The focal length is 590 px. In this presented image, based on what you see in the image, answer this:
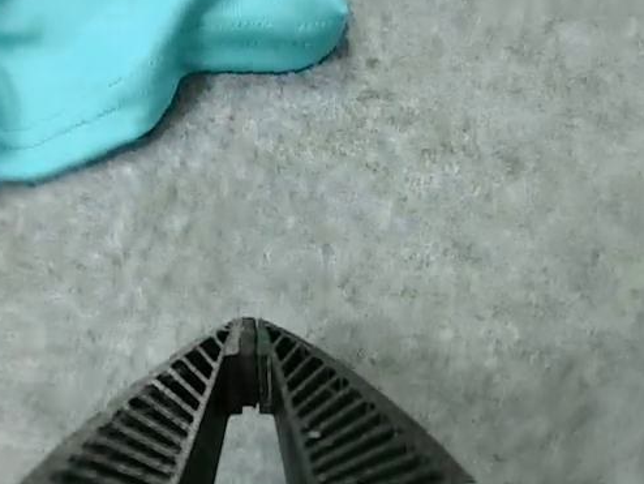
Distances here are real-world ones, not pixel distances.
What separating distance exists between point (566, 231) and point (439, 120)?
2.03 inches

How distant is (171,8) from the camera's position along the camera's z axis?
0.602ft

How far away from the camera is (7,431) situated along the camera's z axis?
159mm

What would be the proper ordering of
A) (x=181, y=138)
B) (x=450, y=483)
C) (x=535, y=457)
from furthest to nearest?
(x=181, y=138) > (x=535, y=457) > (x=450, y=483)

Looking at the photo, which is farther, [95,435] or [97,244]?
[97,244]

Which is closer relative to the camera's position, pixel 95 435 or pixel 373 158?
pixel 95 435

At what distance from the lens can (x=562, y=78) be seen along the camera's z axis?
0.203 meters

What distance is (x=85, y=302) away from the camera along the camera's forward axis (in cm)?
17.2

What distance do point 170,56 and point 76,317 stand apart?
8.7cm

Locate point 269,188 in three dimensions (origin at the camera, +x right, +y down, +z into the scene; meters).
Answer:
(-0.017, -0.017, 0.186)

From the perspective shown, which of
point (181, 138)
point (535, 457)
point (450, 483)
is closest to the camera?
point (450, 483)

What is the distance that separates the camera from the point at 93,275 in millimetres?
175

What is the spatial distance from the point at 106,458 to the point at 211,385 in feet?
0.080

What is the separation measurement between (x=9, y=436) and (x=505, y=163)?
16.6cm

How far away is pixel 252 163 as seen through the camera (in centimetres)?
18.9

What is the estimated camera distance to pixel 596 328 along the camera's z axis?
17.2cm

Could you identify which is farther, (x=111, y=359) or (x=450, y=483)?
(x=111, y=359)

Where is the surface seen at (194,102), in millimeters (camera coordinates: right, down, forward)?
(-43, -47, 197)

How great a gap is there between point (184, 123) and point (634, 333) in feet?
0.487

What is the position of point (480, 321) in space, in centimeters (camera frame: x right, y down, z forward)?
(4.5, 2.2, 17.2)

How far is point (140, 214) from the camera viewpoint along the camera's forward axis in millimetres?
182

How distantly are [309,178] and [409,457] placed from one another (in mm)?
113

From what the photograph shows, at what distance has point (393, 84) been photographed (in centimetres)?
20.1
